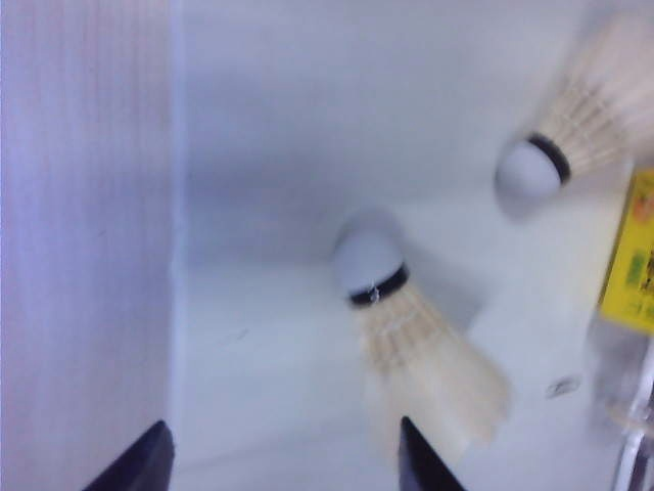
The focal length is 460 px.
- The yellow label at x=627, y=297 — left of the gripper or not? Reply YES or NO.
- NO.
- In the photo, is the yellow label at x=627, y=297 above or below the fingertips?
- Above.
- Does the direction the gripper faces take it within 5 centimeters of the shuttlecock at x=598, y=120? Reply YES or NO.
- NO.
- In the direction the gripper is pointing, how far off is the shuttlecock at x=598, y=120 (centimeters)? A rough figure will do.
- 14 centimeters.
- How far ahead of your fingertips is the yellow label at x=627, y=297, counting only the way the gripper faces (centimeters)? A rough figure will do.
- 14 centimeters.
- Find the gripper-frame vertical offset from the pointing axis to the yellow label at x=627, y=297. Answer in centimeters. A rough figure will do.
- 7 centimeters down.
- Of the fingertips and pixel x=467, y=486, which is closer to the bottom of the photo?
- Pixel x=467, y=486.
